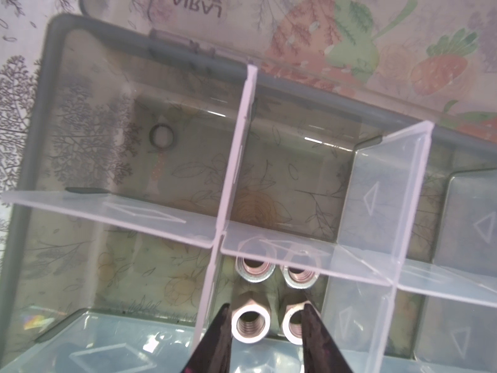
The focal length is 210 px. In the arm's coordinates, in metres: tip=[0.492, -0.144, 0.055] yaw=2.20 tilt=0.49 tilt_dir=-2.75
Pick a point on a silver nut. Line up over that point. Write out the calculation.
Silver nut: pixel (252, 269)
Where the gripper would land: (258, 280)
Error right in the image ≈ -0.004 m
Error up in the image ≈ 0.010 m
Image right, in the arm's axes = (cos(yaw), sin(yaw)) = (cos(2.20), sin(2.20)) = (-0.589, 0.808)
Image up, in the arm's axes = (-sin(yaw), cos(yaw)) = (-0.808, -0.589)
Move = error right * image right + error up * image up = -0.004 * (-0.589, 0.808) + 0.010 * (-0.808, -0.589) = (-0.006, -0.009) m
Goal = tip + move = (0.492, -0.144) + (-0.006, -0.009) = (0.486, -0.153) m
Length of the move = sqrt((-0.006)^2 + (-0.009)^2) = 0.011 m
Already lined up (within 0.02 m)? 0.011 < 0.02, so yes
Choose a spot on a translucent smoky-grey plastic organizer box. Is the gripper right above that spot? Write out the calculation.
Translucent smoky-grey plastic organizer box: pixel (194, 162)
Where the gripper would land: (258, 280)
Error right in the image ≈ -0.038 m
Error up in the image ≈ 0.070 m
Image right, in the arm's axes = (cos(yaw), sin(yaw)) = (cos(2.20), sin(2.20)) = (-0.589, 0.808)
Image up, in the arm's axes = (-sin(yaw), cos(yaw)) = (-0.808, -0.589)
Move = error right * image right + error up * image up = -0.038 * (-0.589, 0.808) + 0.070 * (-0.808, -0.589) = (-0.034, -0.072) m
Goal = tip + move = (0.492, -0.144) + (-0.034, -0.072) = (0.458, -0.216) m
Length of the move = sqrt((-0.034)^2 + (-0.072)^2) = 0.080 m
Lined up (within 0.02 m)? 0.080 >= 0.02, so no
